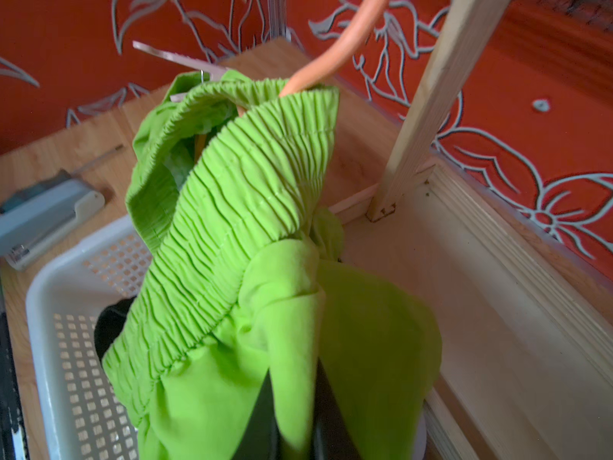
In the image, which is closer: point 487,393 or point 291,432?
point 291,432

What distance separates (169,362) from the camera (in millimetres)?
122

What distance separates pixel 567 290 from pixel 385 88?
45.3 cm

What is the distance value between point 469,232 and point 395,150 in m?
0.204

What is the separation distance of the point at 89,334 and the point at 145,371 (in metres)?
0.227

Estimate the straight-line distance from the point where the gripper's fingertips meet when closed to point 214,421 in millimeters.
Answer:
48

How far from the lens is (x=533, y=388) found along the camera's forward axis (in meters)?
0.322

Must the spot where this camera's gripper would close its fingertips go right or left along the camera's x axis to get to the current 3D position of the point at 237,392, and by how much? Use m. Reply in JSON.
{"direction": "left", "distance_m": 0.027}

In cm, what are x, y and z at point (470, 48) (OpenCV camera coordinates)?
(13.7, -14.2, 21.8)

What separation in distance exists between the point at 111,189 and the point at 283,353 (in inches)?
20.60

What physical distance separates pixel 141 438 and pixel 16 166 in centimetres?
62.0

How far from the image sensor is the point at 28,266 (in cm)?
38.1

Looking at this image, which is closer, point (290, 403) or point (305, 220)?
point (290, 403)

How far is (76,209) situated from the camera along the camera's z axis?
15.63 inches

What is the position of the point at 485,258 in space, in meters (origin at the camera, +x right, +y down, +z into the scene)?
(0.266, 0.039, 0.396)

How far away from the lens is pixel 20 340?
33.5cm

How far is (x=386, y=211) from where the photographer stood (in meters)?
0.419

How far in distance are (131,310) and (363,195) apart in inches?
12.90

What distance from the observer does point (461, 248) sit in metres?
0.405

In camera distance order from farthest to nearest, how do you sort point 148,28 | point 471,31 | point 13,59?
1. point 148,28
2. point 13,59
3. point 471,31

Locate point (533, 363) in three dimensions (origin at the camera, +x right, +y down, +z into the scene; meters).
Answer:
(0.281, 0.154, 0.335)

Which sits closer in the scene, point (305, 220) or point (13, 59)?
point (305, 220)

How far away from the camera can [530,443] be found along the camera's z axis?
0.299 meters

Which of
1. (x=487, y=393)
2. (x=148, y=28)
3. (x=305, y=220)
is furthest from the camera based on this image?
(x=148, y=28)

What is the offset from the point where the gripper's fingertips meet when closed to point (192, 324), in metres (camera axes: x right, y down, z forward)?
(-0.051, -0.007, 0.024)

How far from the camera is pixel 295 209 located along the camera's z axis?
0.098m

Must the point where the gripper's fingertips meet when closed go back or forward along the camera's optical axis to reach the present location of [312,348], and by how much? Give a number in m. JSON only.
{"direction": "back", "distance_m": 0.022}
